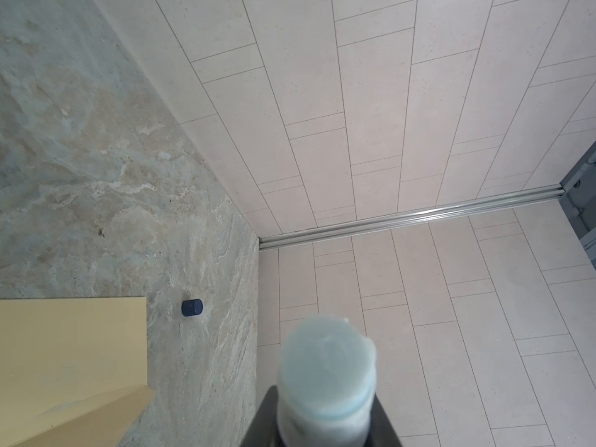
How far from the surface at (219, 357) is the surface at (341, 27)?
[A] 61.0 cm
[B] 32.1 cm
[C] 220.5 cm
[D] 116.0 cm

[A]

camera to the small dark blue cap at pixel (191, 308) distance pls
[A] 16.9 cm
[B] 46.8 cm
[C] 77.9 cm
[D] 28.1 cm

[B]

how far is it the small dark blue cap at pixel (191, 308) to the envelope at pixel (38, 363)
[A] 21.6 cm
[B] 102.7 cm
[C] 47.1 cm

[A]

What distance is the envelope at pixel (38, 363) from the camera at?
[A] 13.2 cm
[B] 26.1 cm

[B]

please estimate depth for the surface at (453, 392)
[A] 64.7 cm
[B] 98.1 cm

[A]

